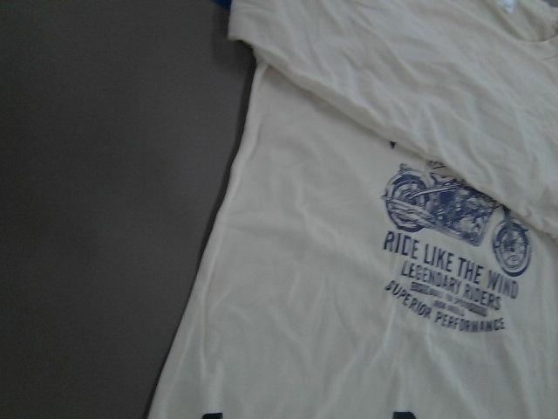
How far into the scene is the spot at pixel (x=540, y=154), counting from the camera?
Answer: roughly 43.2 cm
The spot at pixel (x=429, y=377) and the spot at pixel (x=174, y=51): which of them is farther from the lens?
Answer: the spot at pixel (x=429, y=377)
which one closer to camera, the spot at pixel (x=483, y=298) or the spot at pixel (x=186, y=185)?
Answer: the spot at pixel (x=186, y=185)
What is the distance between the camera and the spot at pixel (x=455, y=58)?
Answer: roughly 39.0 cm
please estimate depth for the spot at pixel (x=166, y=307)
Answer: roughly 28.5 cm
If I drew a straight line from the spot at pixel (x=174, y=51) to the spot at pixel (x=540, y=154), how long would it be?
Answer: roughly 38.4 cm
